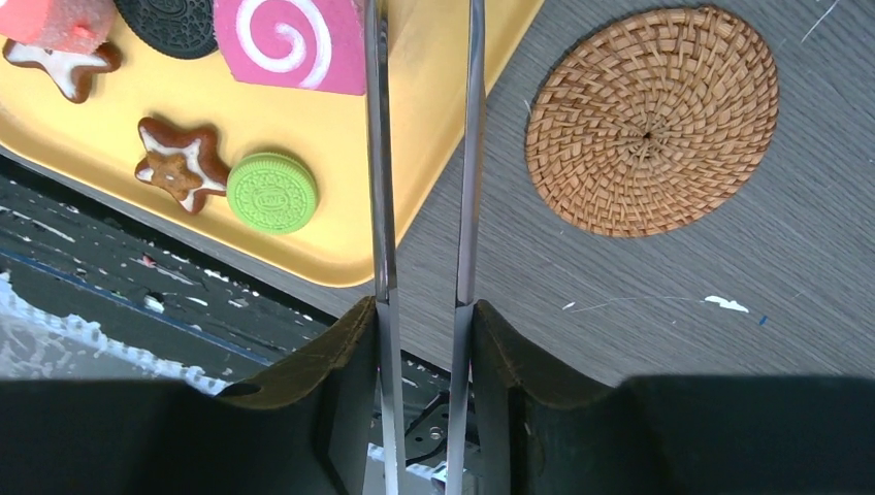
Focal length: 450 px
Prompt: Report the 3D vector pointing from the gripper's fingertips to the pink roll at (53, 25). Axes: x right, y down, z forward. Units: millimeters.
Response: (-133, -100, 10)

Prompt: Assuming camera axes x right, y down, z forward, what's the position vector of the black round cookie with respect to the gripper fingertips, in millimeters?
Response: (-103, -111, 30)

